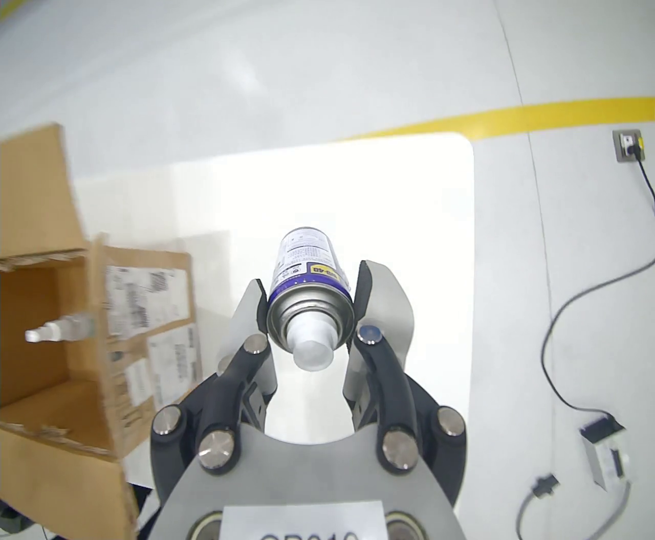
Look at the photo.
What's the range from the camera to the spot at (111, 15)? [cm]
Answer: 112.7
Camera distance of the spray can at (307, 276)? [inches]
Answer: 4.2
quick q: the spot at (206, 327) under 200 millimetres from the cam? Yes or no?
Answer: No
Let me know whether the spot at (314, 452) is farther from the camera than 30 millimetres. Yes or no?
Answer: Yes
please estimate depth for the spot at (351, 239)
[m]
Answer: 0.349
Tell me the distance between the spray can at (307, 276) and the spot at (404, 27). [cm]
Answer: 122.5
